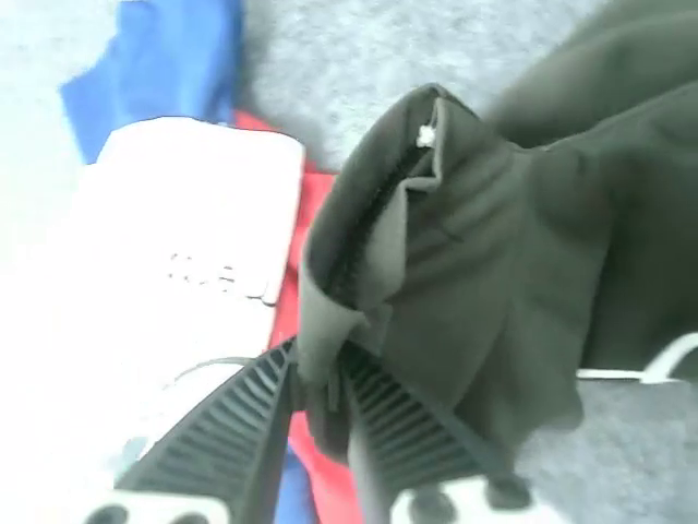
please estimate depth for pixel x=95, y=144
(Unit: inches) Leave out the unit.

12.4

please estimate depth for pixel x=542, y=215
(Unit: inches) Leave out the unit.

6.7

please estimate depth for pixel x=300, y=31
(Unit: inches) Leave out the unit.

10.3

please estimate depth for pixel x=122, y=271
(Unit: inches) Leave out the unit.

9.6

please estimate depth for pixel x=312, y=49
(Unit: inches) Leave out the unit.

10.2

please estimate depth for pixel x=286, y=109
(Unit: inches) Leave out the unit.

10.3

